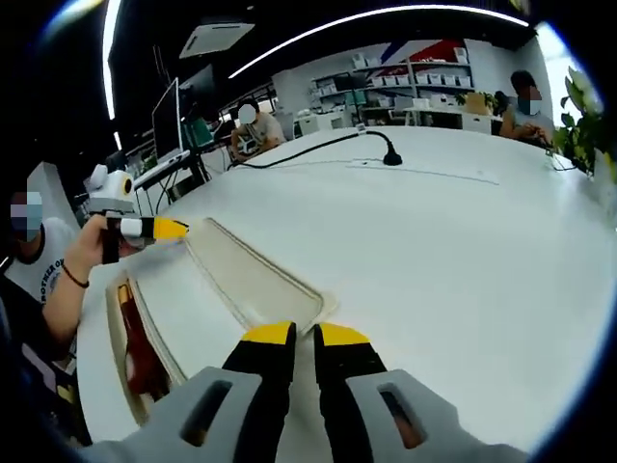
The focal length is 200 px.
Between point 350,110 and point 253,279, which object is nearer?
point 253,279

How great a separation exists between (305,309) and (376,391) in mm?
93

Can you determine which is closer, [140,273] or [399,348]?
[399,348]

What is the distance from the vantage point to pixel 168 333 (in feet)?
0.436

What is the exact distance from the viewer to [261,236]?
0.752ft

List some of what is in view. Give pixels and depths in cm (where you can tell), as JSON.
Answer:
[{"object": "white table", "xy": [463, 251], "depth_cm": 13.6}, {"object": "monitor", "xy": [166, 118], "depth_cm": 47.0}, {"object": "black cable", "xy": [309, 147]}, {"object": "cutlery case", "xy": [123, 333]}]

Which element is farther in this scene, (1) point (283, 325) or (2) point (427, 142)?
(2) point (427, 142)

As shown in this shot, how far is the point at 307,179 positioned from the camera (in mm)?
354

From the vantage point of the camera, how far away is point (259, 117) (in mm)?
1765

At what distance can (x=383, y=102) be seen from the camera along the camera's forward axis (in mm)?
3527

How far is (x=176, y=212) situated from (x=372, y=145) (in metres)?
0.521

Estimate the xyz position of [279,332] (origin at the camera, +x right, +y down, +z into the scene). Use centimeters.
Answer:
(-1.3, 4.8, 8.8)

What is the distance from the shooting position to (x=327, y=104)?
4229mm

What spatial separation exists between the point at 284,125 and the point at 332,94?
2713 millimetres

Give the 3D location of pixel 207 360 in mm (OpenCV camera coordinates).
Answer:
(-69, 91, 110)

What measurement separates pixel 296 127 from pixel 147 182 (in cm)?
285.5

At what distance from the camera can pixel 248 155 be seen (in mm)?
2059

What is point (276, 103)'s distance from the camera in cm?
486.5
